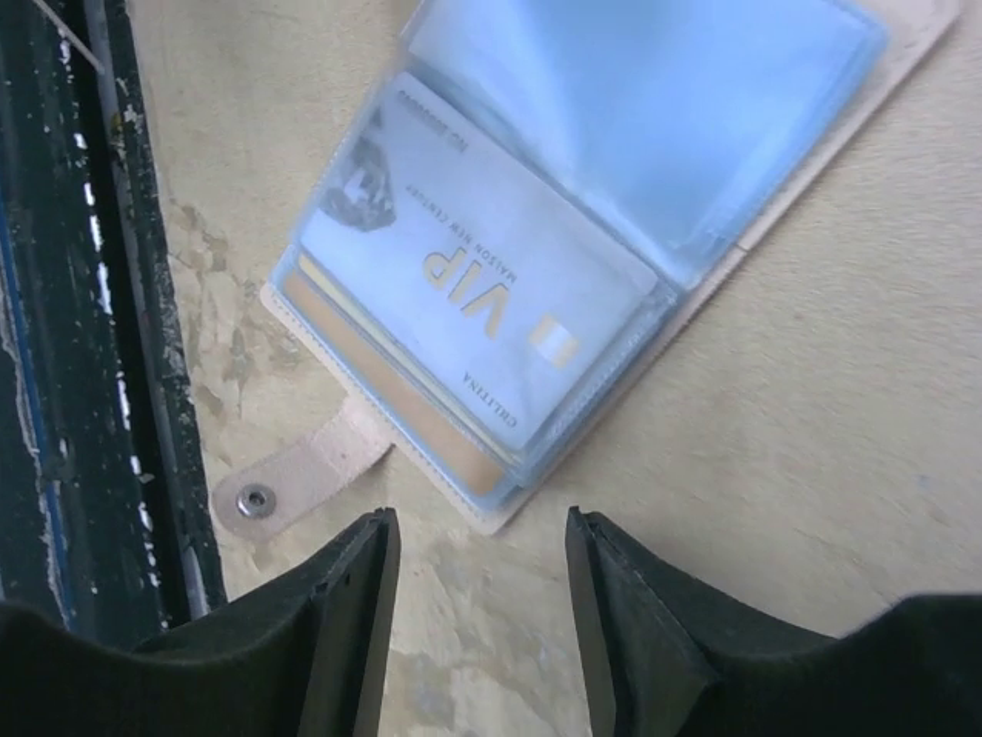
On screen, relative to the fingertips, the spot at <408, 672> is lower.
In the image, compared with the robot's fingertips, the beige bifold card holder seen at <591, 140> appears higher.
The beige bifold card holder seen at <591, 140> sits 9.3 cm from the gripper's fingertips.
